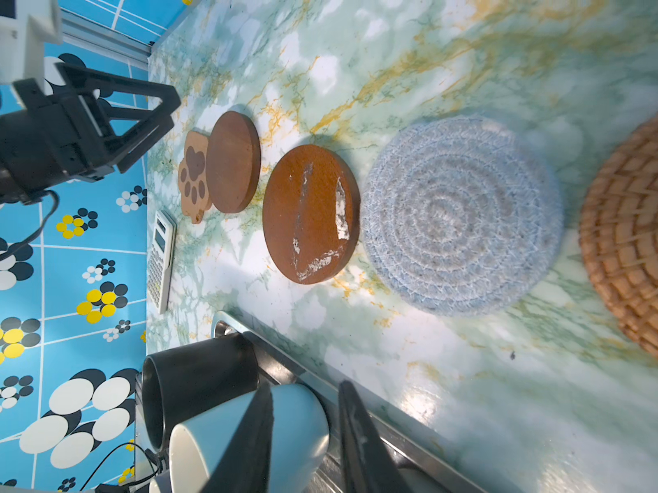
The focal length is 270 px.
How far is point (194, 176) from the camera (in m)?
0.398
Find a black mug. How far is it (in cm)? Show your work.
Position in the image: (195, 375)
Endpoints: (141, 406), (258, 376)
Span in the image = √((258 − 141)² + (406 − 376)²) = 121 px
Actual span ≈ 12.6 cm
Distance = focal length × actual span / span in the image = 270 × 12.6 / 121 = 28.1 cm
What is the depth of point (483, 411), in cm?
15.0
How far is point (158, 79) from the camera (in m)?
0.526
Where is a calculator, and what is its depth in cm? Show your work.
Position in the image: (159, 264)
Endpoints: (155, 306), (165, 213)
Span in the image = √((165 − 155)² + (306 − 213)²) = 94 px
Actual span ≈ 17.5 cm
Distance = focal length × actual span / span in the image = 270 × 17.5 / 94 = 50.3 cm
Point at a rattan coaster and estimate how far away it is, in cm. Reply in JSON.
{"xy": [628, 216], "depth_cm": 10.7}
